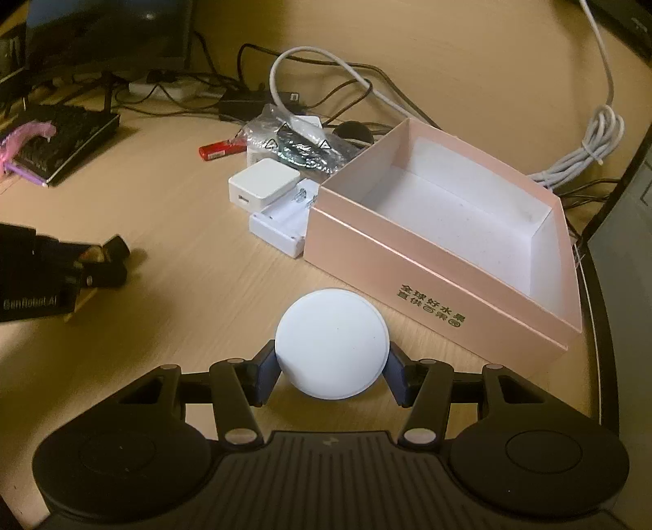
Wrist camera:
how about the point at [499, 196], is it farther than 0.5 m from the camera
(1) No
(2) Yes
1
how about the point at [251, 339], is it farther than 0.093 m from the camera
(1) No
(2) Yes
2
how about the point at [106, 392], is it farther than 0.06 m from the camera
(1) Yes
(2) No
1
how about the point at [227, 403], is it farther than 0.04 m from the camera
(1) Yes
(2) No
1
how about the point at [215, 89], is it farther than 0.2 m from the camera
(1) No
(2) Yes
2
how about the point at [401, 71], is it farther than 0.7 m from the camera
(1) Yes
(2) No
2
